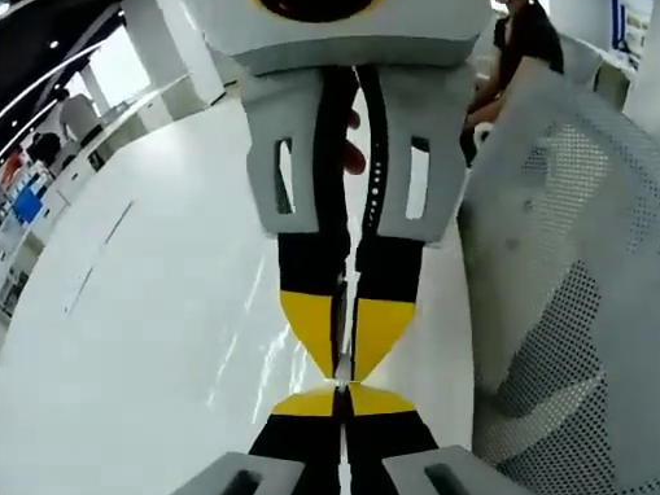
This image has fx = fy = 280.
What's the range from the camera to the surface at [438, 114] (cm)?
7.5 cm.
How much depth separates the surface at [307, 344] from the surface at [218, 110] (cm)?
58.3 cm.
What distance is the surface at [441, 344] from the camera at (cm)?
18.5 cm.
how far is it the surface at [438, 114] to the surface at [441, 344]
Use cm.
16.6 cm.
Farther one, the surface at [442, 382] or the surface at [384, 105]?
The surface at [442, 382].
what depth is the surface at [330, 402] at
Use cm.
8.9 cm.
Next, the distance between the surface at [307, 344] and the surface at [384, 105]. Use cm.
9.7 cm.
